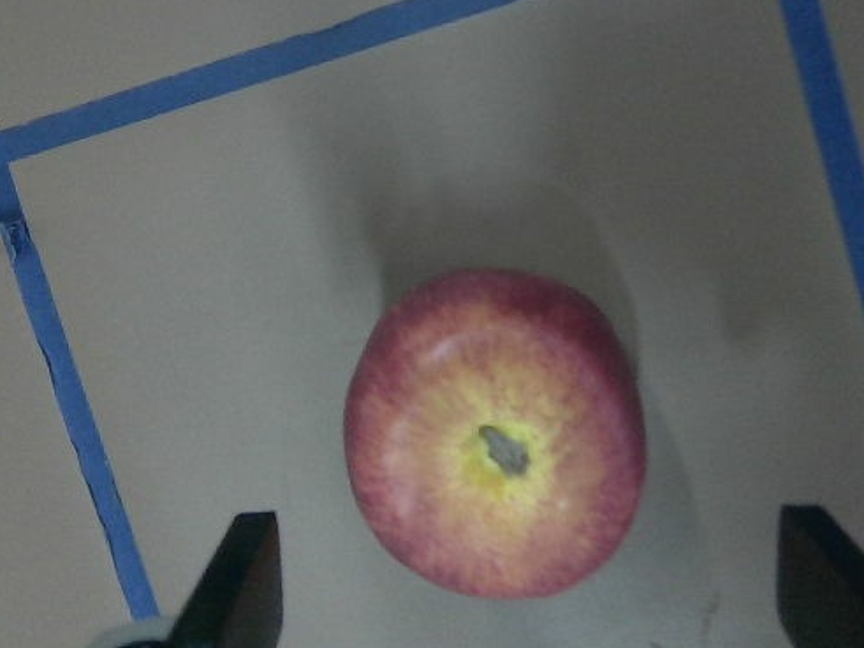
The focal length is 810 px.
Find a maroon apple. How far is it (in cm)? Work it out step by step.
Position in the image: (497, 451)
Endpoints: (495, 270), (495, 596)
Apparent size = 596 - 270 = 326 px
Physical size: about 7.8 cm
Distance = focal length * physical size / apparent size = 810 * 7.8 / 326 = 19.4 cm
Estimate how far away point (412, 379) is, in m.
0.189
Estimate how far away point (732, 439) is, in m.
0.213
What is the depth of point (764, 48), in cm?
19.9
